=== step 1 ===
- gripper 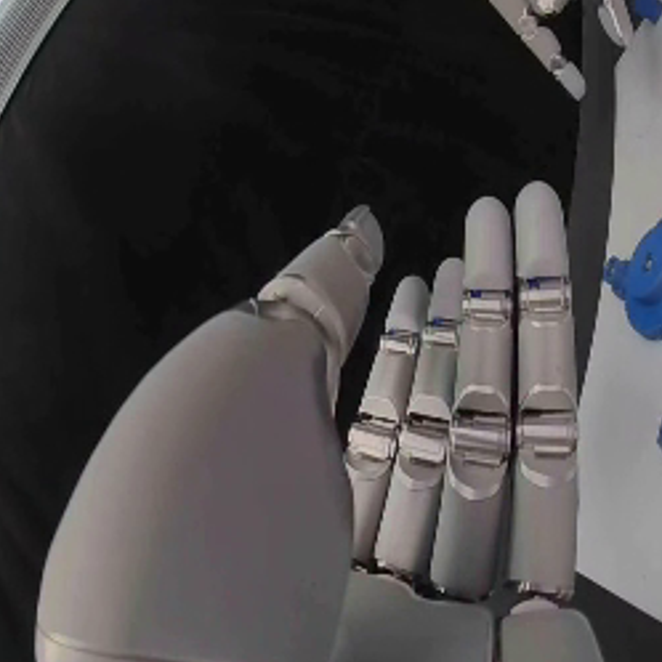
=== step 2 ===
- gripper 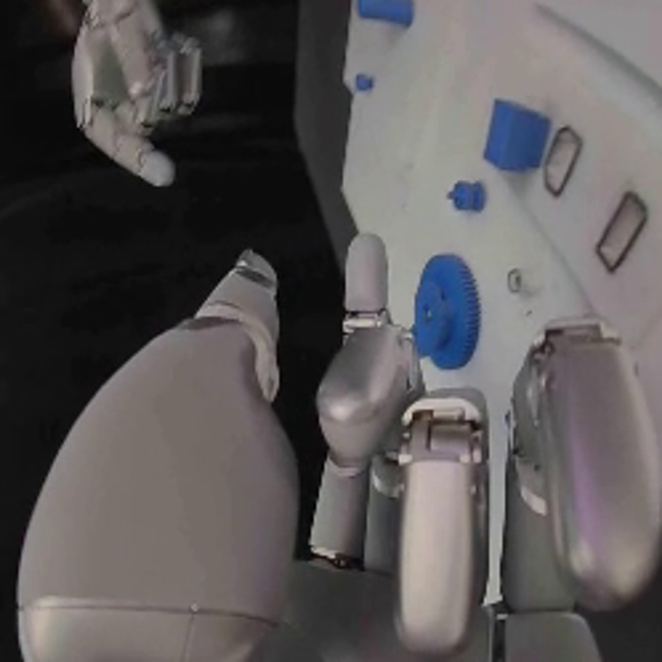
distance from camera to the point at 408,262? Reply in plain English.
The depth is 0.299 m.
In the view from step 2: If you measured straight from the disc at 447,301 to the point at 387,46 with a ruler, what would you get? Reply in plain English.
It's about 0.174 m.
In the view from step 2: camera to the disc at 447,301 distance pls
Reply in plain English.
Roughly 0.216 m from the viewpoint.
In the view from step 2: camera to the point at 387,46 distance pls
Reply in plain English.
I'd say 0.258 m.
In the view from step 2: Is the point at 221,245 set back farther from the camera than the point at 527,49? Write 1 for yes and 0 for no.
1
